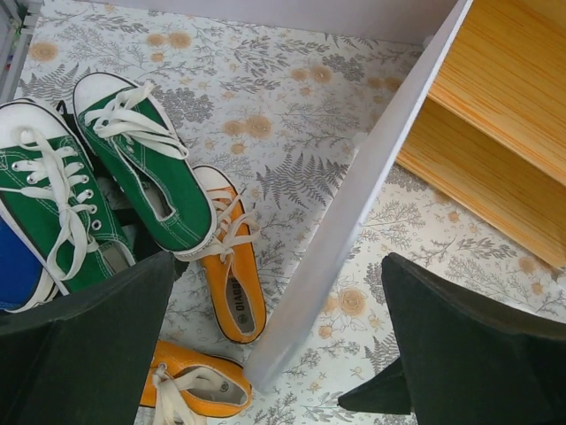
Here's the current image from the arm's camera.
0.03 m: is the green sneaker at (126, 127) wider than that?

Yes

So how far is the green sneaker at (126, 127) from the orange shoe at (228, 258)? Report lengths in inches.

Roughly 7.2 in

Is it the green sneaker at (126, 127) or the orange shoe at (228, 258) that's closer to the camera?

The green sneaker

